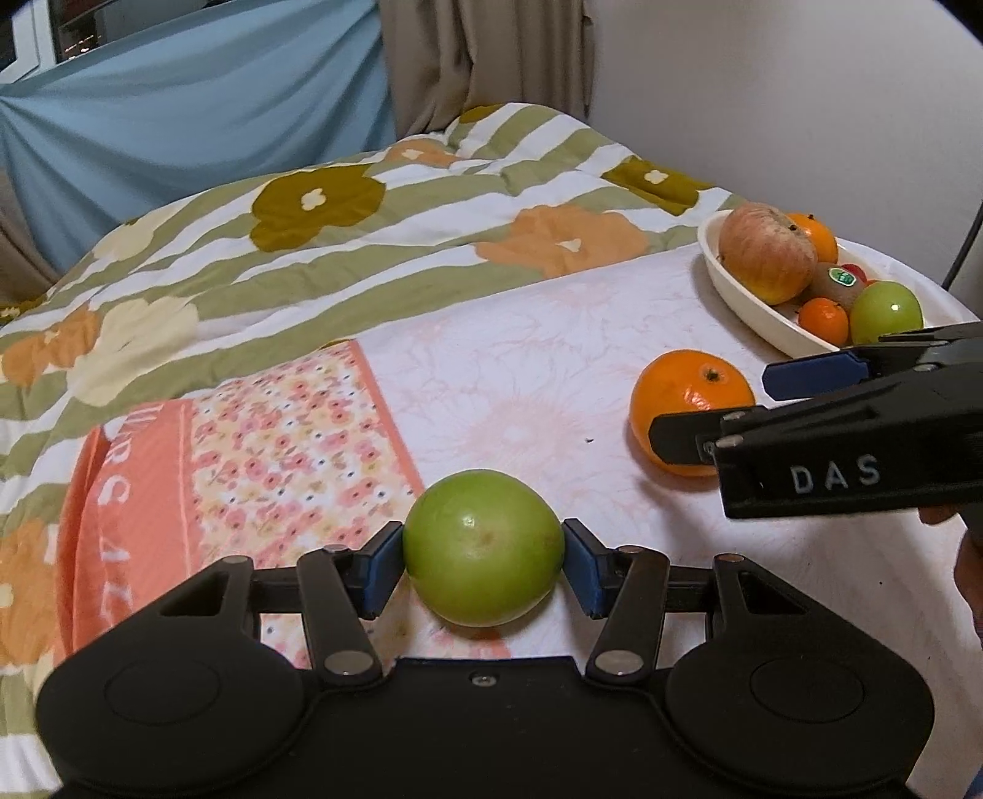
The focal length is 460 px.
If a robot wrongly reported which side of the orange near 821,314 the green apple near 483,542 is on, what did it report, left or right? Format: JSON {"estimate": "right"}
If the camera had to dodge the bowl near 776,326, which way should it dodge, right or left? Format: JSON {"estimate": "left"}
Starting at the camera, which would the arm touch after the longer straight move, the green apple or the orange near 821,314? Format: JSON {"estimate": "the orange"}
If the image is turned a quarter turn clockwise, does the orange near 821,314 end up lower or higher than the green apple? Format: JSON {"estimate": "lower"}
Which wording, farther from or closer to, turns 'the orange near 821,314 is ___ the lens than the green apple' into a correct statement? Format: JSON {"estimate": "farther from"}
